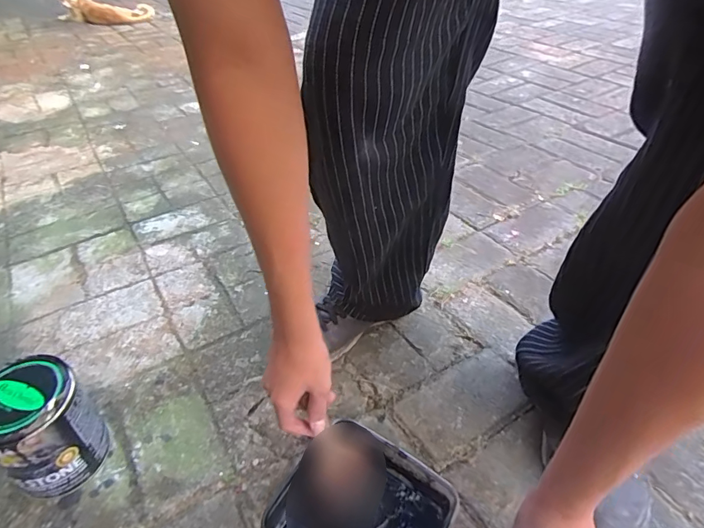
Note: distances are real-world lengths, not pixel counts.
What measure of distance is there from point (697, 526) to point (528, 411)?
7.64 inches

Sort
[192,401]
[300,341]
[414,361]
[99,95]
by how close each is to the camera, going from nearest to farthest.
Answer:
[300,341], [192,401], [414,361], [99,95]

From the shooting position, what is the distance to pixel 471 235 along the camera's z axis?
3.057 ft

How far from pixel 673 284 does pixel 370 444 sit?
1.158 feet

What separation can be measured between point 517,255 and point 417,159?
524 millimetres

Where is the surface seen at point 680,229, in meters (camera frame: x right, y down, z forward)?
(0.170, -0.018, 0.244)

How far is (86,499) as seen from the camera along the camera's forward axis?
472mm

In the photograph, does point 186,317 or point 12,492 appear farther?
point 186,317

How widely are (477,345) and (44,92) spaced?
5.916 ft

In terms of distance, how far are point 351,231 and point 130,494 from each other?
0.399 metres

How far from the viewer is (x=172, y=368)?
623 millimetres

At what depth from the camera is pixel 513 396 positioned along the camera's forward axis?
633 millimetres

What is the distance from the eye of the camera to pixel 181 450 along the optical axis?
52.9 cm

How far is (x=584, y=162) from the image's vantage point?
1.192 meters

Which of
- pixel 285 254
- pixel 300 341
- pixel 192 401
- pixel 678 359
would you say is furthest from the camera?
pixel 192 401

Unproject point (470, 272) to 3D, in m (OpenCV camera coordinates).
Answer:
(0.222, 0.017, 0.846)

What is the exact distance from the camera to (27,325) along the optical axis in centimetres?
66.8

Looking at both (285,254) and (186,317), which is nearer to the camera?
(285,254)

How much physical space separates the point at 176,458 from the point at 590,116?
150.5 centimetres

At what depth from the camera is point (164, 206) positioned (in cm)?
96.9

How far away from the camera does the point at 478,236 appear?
92.7 cm

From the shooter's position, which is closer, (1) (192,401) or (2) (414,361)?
(1) (192,401)

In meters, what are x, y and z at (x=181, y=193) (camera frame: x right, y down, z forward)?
(-0.415, -0.170, 1.009)
